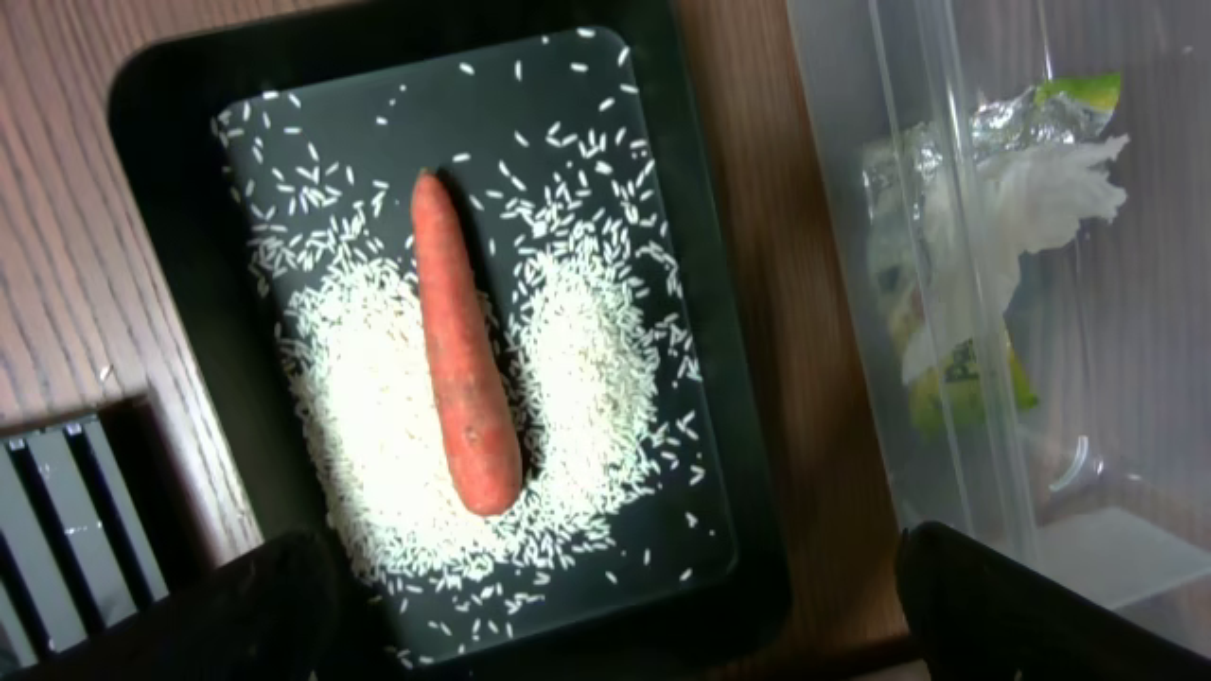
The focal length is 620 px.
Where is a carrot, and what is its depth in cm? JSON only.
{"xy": [468, 390], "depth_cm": 23.9}
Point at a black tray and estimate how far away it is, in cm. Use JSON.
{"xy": [684, 625], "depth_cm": 27.7}
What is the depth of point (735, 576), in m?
0.285
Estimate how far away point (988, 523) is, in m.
0.211
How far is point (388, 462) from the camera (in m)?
0.258
